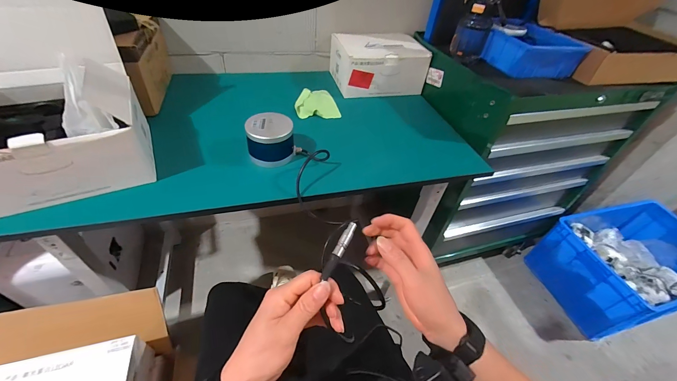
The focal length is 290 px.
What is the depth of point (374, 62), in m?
0.876
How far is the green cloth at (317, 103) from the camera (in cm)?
84.6
